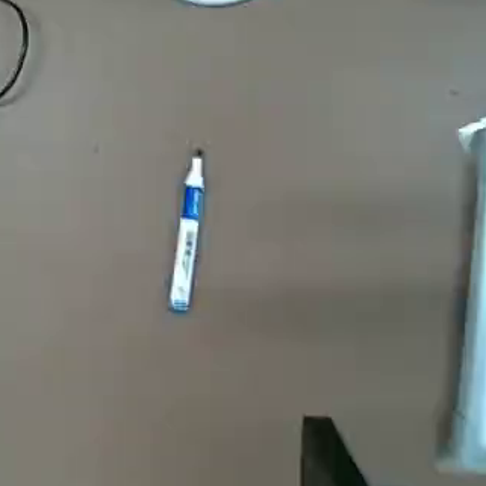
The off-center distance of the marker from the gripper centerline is 2.1 centimeters right.
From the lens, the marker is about 49.2 centimeters away.
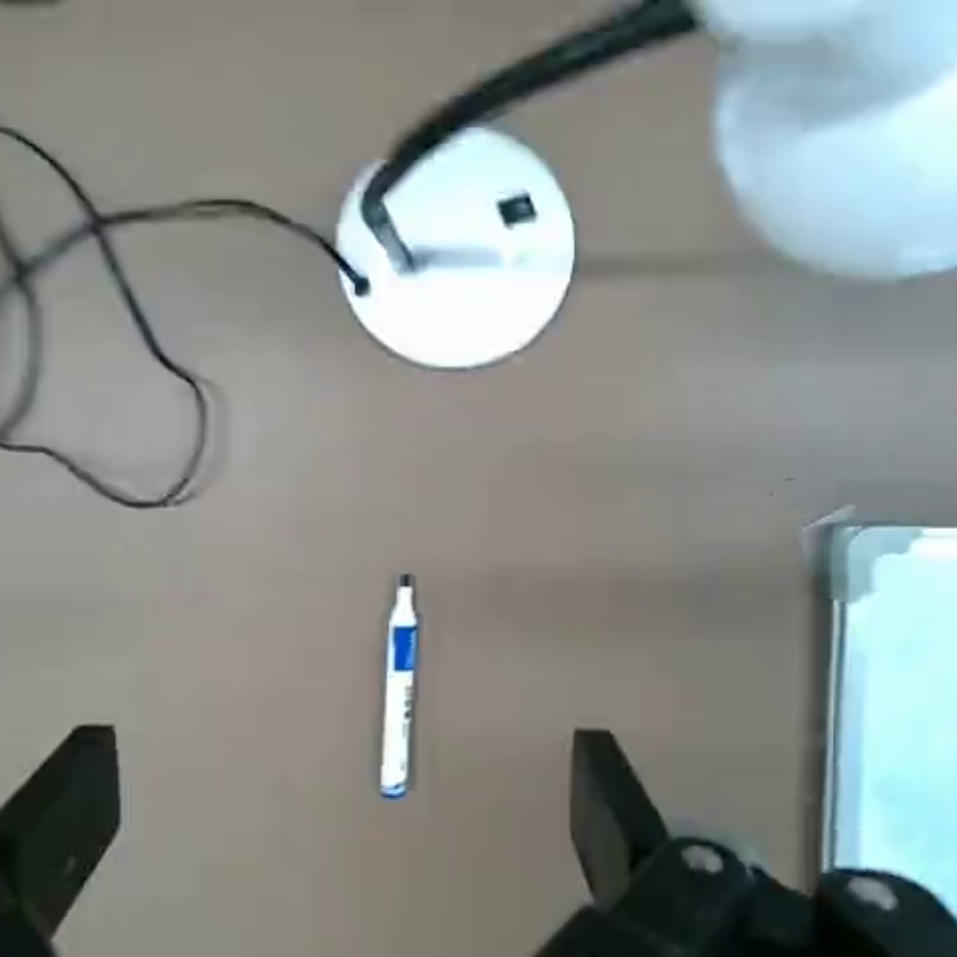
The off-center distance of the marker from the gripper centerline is 1.0 centimeters right.
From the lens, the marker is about 47.0 centimeters away.
